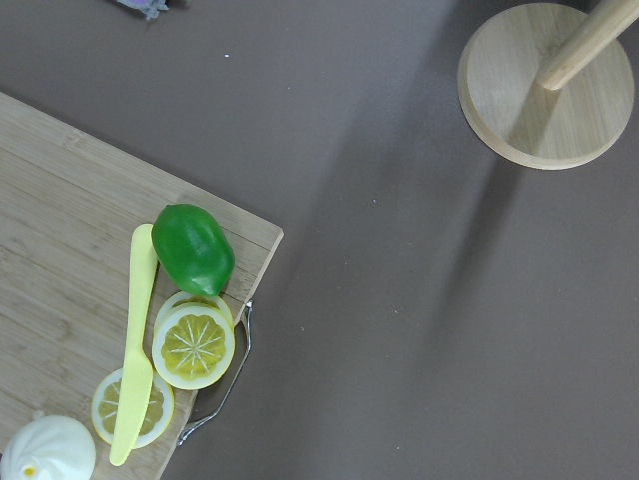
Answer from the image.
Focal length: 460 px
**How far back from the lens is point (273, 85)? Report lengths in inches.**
Approximately 15.6 inches.

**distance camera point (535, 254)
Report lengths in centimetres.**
Approximately 37.6 centimetres.

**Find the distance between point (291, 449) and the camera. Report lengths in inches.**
Approximately 13.7 inches.

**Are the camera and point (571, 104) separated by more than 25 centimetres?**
Yes.

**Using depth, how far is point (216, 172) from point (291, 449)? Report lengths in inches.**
Approximately 8.9 inches.

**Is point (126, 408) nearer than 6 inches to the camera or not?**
No.

